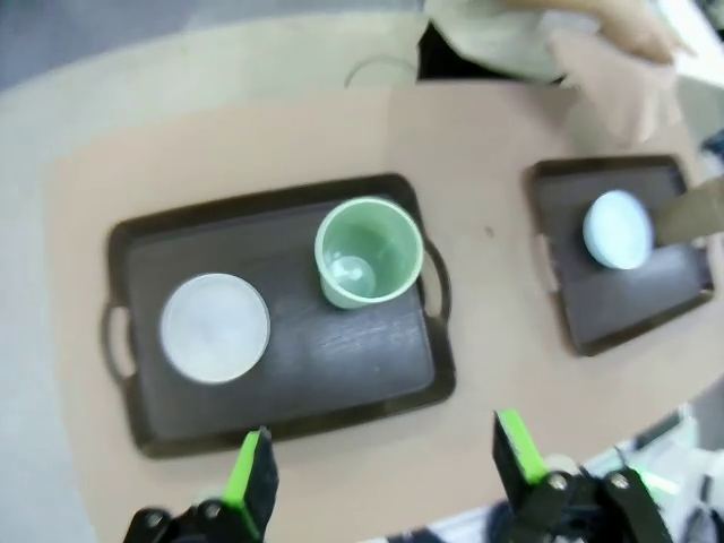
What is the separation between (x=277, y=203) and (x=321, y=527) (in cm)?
40.8

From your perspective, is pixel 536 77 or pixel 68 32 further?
pixel 68 32

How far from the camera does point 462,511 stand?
48.9 cm

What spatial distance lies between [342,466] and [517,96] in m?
0.622

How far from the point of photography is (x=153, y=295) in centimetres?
44.6

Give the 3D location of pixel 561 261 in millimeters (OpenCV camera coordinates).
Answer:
(292, -26, 530)

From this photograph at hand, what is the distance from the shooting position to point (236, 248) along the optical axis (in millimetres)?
476

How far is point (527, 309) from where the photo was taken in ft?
1.813

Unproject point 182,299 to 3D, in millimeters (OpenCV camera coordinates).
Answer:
(-194, 21, 435)

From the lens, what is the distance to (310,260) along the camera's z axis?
49.4 centimetres

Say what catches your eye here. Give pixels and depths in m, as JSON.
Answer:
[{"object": "white bowl", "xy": [214, 326], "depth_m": 0.433}, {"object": "pale green tumbler", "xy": [369, 251], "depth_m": 0.435}, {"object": "light blue bowl", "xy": [617, 230], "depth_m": 0.498}]

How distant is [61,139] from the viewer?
1.156 m

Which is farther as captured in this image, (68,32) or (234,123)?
(68,32)

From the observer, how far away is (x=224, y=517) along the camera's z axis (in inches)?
3.40

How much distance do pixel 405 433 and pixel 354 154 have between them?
37.0 cm

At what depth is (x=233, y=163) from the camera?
1.620ft

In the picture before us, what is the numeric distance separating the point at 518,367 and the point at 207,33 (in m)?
1.572

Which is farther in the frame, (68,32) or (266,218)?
(68,32)
